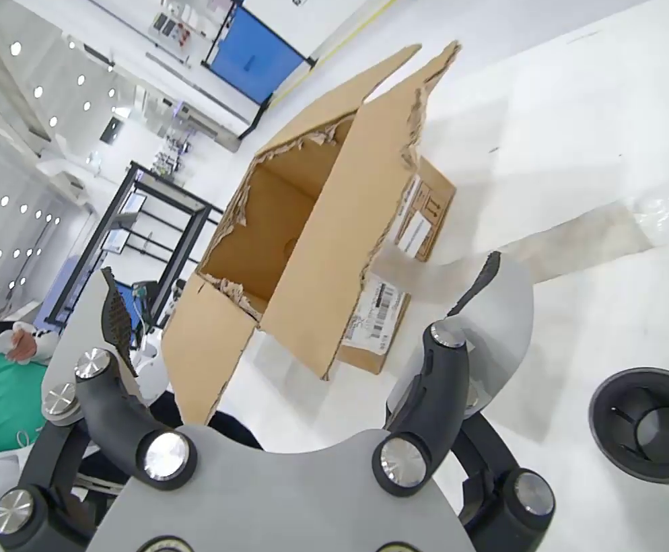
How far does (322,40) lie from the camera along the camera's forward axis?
3.187 m

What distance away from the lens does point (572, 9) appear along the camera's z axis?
1.118m

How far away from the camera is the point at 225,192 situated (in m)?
4.178

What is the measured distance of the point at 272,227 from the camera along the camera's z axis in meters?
0.582

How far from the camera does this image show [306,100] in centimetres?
315.7

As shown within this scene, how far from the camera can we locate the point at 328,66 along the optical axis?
3081 millimetres

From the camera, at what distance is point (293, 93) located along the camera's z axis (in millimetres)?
3700

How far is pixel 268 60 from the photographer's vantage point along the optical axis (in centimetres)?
366.4

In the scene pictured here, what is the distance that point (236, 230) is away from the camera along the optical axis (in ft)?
1.802
